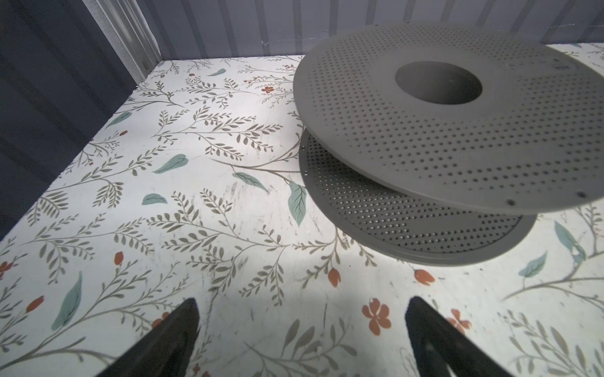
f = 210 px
(1) How far does the camera sit from point column 209, row 201? A rough figure will do.
Solution: Somewhere near 18 cm.
(2) is point column 54, row 42 nearer to camera compared to point column 421, row 50
(yes/no)
Solution: no
(3) How much farther than point column 483, row 219 is point column 249, row 28 from the camera? A rough figure will do.
Solution: My estimate is 19 cm.
(4) point column 116, row 36 or point column 429, row 348 nearer to camera
Solution: Point column 429, row 348 is the nearer one.
(5) What's the as-the-crow-flies distance from point column 54, row 42 to point column 429, row 348? A rough figure will do.
Solution: They're about 44 cm apart.
(6) how far is it point column 116, row 36 to point column 209, row 201
A rough figure will do.
Solution: They're about 33 cm apart.
(7) In three-dimensional space, how far apart are point column 249, row 28 and point column 483, row 219? A rough figure will do.
Solution: I get 39 cm.
